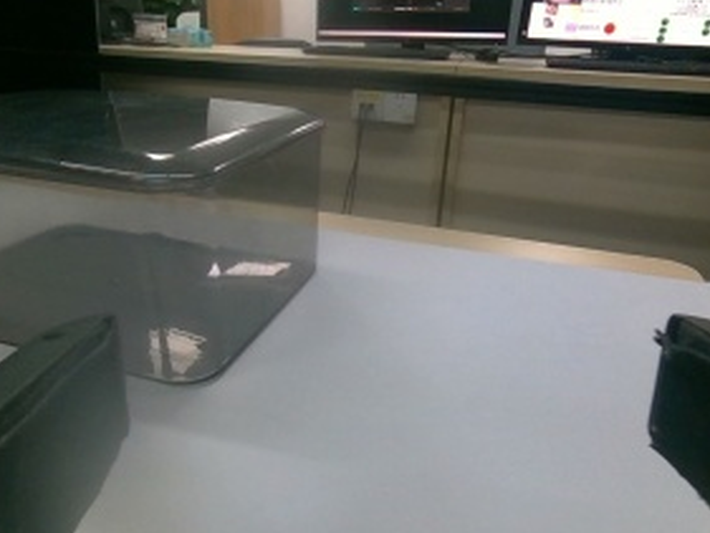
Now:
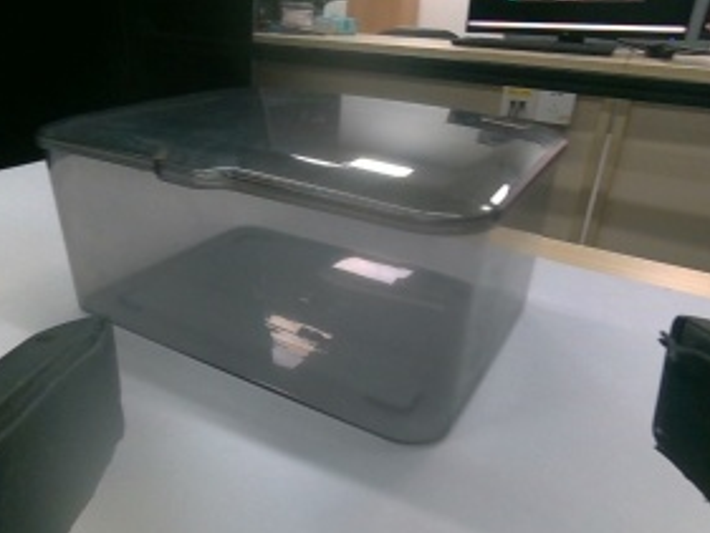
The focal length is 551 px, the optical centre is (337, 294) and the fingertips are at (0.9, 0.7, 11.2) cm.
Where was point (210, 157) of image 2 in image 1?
out of view
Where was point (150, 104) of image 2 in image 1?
out of view
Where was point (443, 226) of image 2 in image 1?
[174, 184]
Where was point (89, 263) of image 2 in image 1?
out of view
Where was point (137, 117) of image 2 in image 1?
out of view
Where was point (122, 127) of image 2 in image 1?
out of view
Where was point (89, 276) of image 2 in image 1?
out of view
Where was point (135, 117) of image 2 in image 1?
out of view
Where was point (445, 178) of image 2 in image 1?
[184, 146]
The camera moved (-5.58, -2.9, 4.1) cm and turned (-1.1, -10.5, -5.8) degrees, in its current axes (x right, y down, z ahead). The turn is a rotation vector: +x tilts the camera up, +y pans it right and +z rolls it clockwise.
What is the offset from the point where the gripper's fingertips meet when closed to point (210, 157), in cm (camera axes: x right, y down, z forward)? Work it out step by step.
Match in image 1: out of view, so can't triangulate
Depth ~ 22.2 cm
Right of the camera = (x - centre x) * depth / focal length = (210 - 337) * 22.2 / 551 = -5.1 cm
Down from the camera = (y - centre y) * depth / focal length = (157 - 294) * 22.2 / 551 = -5.5 cm
Offset = (right, down, depth) - fingertips = (-5.1, -5.5, 22.2) - (0.9, 0.7, 11.2) = (-6.0, -6.2, 11.0) cm
If I closed now, would that point be between the fingertips? no
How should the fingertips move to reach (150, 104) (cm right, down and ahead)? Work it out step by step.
Match in image 1: out of view, so can't triangulate
Depth ~ 32.0 cm
Right of the camera = (x - centre x) * depth / focal length = (150 - 337) * 32.0 / 551 = -10.9 cm
Down from the camera = (y - centre y) * depth / focal length = (104 - 294) * 32.0 / 551 = -11.0 cm
Offset = (right, down, depth) - fingertips = (-10.9, -11.0, 32.0) - (0.9, 0.7, 11.2) = (-11.8, -11.7, 20.8) cm
If I closed now, would that point be between the fingertips? no
